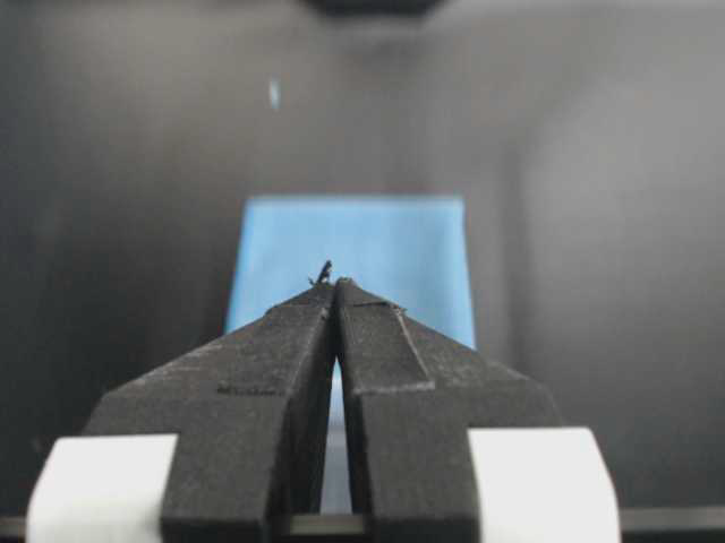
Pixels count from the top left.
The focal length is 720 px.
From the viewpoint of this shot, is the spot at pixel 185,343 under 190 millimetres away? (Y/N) N
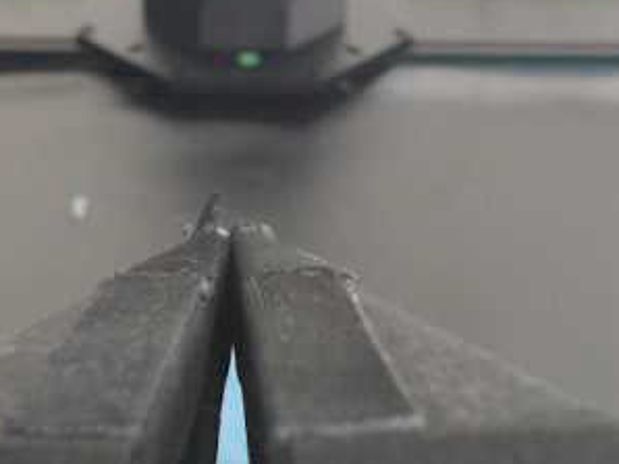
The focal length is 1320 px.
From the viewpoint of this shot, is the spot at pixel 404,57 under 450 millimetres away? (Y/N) N
